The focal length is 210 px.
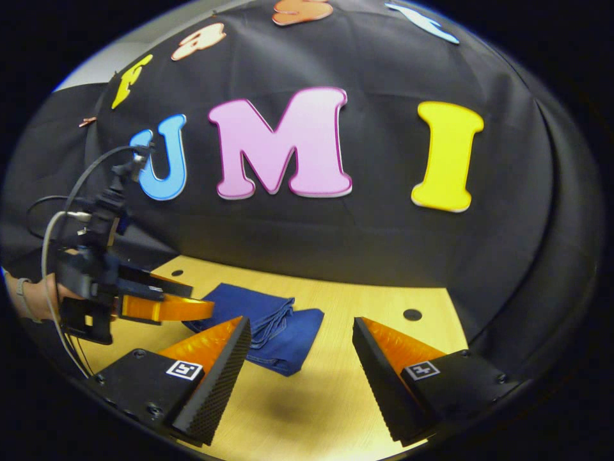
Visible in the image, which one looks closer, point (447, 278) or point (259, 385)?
point (259, 385)

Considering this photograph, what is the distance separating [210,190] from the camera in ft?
1.877

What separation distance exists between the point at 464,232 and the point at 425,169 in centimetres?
21.5

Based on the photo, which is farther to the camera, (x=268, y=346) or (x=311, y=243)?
(x=311, y=243)

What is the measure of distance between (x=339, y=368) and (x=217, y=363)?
1.214 feet

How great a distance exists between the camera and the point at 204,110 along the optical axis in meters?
0.455

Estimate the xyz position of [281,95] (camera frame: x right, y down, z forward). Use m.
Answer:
(-0.055, -0.383, 0.402)

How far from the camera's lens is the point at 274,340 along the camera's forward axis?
367 mm

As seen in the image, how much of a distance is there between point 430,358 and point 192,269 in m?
0.877

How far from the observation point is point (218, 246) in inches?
28.07

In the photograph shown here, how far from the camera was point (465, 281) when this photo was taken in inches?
18.74

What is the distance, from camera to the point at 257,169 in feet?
1.663

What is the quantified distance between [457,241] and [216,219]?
28.89 inches

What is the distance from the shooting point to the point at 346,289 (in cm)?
60.2

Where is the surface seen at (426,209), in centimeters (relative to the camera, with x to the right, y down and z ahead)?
(29.2, -6.0, 43.7)

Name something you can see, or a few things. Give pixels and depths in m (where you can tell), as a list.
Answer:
- cable (45, 256)
- jeans (267, 323): 0.414 m

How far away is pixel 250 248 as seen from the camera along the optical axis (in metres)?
0.661

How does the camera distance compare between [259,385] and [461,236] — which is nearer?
[259,385]
